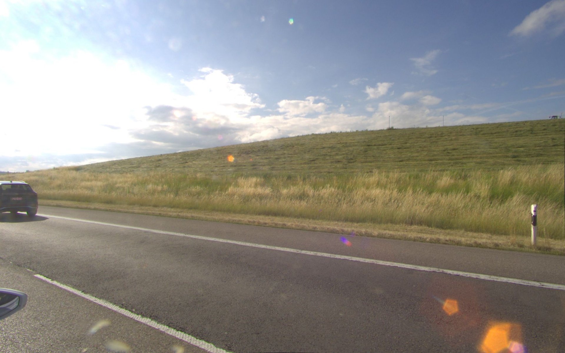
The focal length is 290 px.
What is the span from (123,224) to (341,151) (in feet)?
133

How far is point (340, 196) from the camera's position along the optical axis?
17.5m

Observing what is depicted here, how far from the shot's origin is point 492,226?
9.82 meters

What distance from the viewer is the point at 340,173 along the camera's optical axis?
29.8 meters

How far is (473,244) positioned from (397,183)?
14.7 meters

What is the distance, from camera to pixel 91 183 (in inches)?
1455

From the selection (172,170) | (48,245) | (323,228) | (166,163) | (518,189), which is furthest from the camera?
(166,163)

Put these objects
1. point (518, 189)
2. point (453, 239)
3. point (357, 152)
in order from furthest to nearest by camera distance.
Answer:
point (357, 152) > point (518, 189) > point (453, 239)

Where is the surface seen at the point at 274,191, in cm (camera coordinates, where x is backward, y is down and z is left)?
(-2208, 71, 64)

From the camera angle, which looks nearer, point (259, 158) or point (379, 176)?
point (379, 176)

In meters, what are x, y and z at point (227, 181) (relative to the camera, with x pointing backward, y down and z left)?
(-30.05, -0.05, 5.80)

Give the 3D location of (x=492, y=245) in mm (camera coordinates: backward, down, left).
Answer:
(-7167, 1524, -5191)

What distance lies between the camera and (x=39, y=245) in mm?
6913

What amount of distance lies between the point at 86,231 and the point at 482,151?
3659 centimetres

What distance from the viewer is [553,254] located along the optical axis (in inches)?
256

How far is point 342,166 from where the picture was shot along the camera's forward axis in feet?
111

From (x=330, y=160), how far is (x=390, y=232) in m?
30.2

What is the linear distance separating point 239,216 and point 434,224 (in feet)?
27.2

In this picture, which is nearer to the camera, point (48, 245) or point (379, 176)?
point (48, 245)

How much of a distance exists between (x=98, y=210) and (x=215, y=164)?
33258 millimetres

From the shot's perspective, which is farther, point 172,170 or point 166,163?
point 166,163

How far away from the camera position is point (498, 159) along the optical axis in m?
27.7

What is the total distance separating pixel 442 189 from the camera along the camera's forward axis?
17548 millimetres
